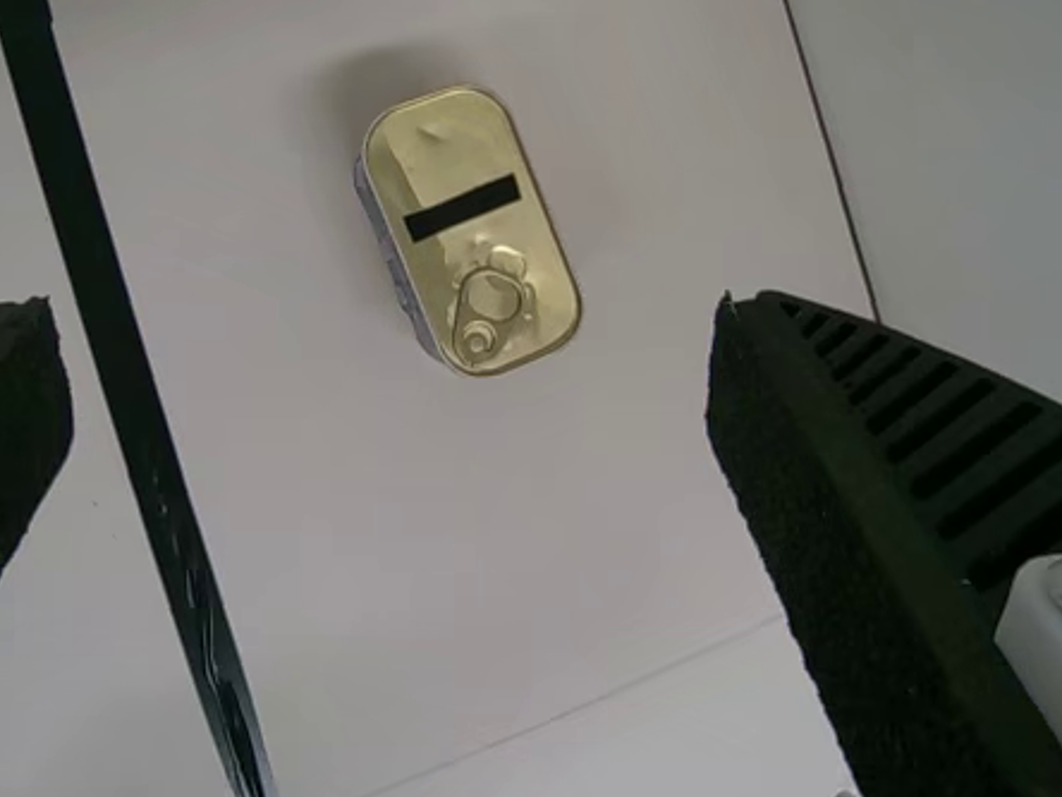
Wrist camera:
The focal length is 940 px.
* **the gold-lidded SPAM tin maximum length:** 10.1 cm.
* **the gold-lidded SPAM tin width:** 6.0 cm.
* **camera-to-gold-lidded SPAM tin distance:** 33.0 cm.
